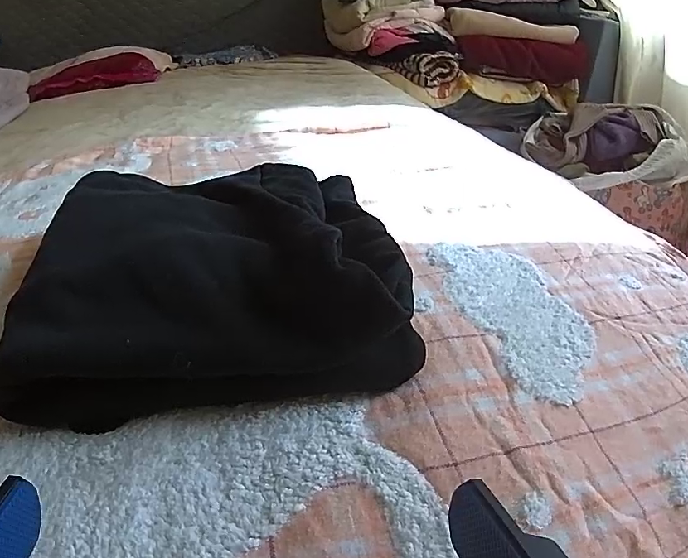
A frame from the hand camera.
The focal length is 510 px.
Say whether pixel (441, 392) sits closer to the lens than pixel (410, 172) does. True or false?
true
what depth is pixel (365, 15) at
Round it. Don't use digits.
one hundred fifty-nine centimetres
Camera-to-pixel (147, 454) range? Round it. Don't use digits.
nineteen centimetres
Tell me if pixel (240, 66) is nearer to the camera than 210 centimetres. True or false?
true
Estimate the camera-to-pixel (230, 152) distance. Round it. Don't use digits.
sixty-three centimetres
